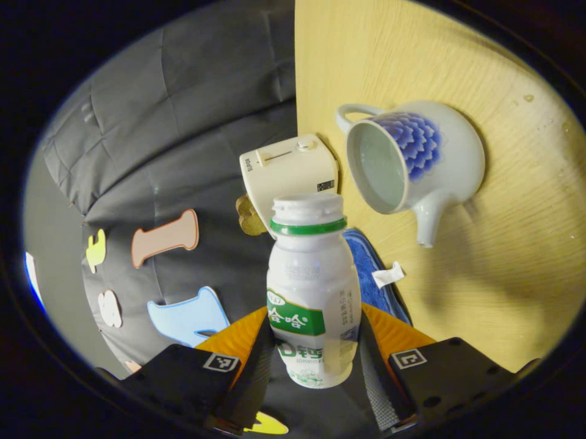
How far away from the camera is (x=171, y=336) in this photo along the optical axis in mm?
422

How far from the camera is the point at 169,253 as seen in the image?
0.534 m

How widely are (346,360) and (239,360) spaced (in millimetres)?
81

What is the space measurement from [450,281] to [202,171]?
0.688 metres

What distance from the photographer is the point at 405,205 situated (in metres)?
0.094

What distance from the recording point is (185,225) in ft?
1.859

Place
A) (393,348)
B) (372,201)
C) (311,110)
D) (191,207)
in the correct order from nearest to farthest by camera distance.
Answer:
(393,348)
(372,201)
(311,110)
(191,207)

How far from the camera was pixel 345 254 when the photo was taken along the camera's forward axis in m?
0.095

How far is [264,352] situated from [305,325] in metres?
0.032

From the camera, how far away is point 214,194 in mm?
604

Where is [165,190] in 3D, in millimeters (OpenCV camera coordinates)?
(-490, -126, 622)

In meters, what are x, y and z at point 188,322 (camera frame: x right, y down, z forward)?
(-0.320, 0.342, 0.441)

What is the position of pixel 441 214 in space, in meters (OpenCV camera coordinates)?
(0.081, -0.004, 0.085)

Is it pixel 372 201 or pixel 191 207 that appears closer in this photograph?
pixel 372 201

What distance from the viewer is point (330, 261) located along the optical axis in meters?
0.089

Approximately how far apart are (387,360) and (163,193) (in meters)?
0.805

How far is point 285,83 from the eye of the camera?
1.394 ft

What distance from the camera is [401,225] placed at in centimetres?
21.1

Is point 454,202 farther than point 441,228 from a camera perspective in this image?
No

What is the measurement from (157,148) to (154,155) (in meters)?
0.063

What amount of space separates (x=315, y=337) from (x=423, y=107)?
0.534 ft

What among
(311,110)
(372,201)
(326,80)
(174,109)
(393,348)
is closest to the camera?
(393,348)

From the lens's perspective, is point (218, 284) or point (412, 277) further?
point (218, 284)
